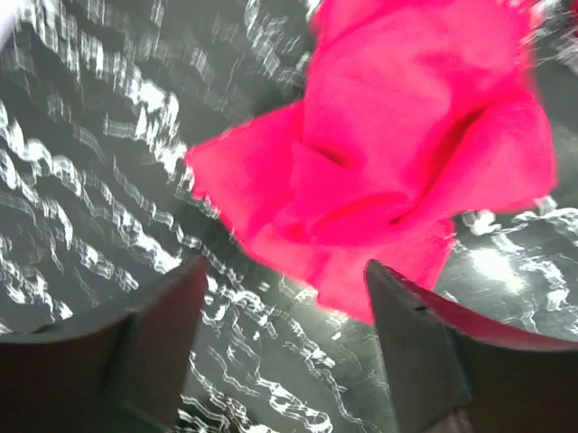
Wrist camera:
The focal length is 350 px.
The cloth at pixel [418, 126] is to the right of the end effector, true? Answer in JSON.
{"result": true}
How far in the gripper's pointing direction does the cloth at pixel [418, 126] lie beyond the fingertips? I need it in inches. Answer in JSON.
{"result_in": 6.4}
